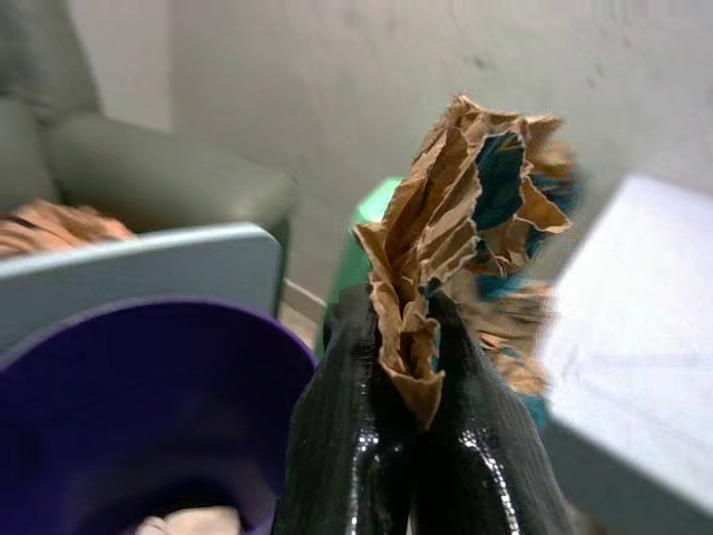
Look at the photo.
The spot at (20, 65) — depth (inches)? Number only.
34.7
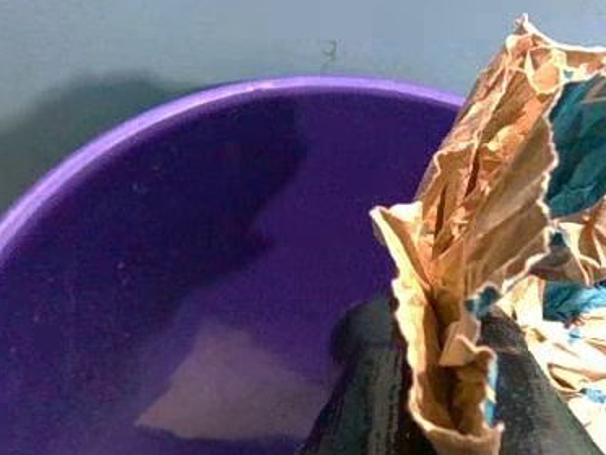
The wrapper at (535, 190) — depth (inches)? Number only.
3.1
